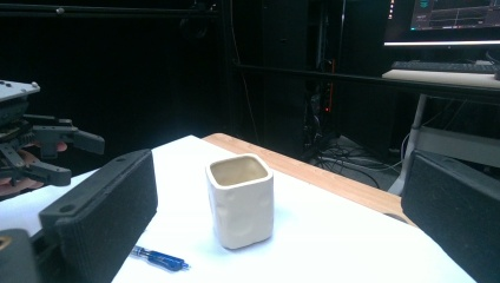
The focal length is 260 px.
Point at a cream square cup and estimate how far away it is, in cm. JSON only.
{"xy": [235, 228], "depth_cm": 33.6}
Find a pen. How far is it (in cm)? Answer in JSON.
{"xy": [173, 263], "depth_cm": 33.4}
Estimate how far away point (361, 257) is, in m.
0.341
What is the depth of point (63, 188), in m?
0.512
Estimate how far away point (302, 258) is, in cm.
34.2
